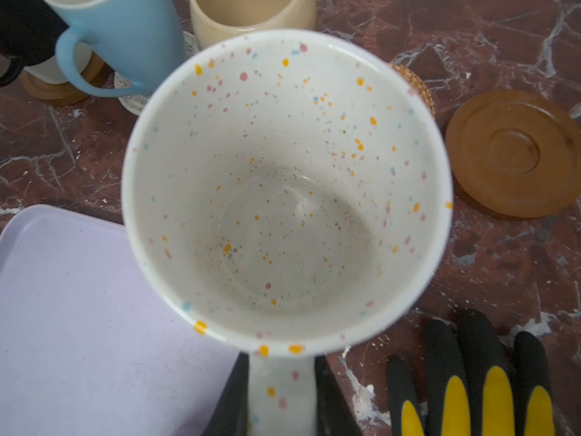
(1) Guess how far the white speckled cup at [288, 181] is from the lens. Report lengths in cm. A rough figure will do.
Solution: 14
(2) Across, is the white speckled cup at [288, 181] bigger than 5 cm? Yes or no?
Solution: yes
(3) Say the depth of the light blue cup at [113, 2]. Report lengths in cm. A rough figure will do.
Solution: 18
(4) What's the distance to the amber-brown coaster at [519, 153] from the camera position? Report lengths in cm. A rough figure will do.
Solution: 23
